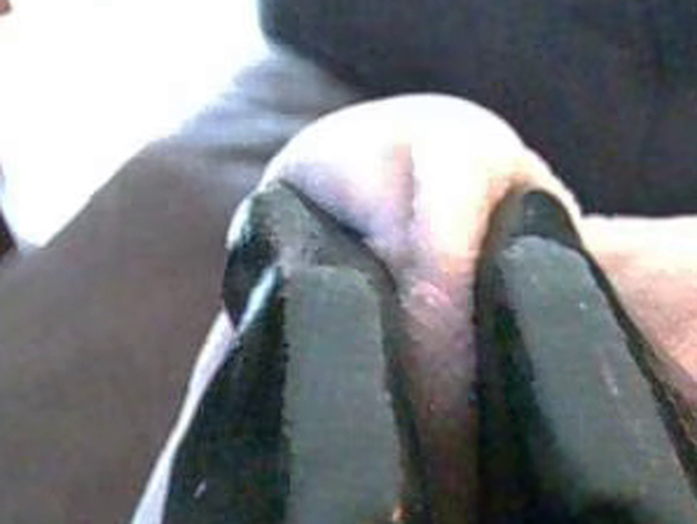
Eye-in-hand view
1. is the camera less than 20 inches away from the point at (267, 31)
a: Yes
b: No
b
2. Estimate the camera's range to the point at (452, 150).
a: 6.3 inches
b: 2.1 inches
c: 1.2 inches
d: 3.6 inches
d
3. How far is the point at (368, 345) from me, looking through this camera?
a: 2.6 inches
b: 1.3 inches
a
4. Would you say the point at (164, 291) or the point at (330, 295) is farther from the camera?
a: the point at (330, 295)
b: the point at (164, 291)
b
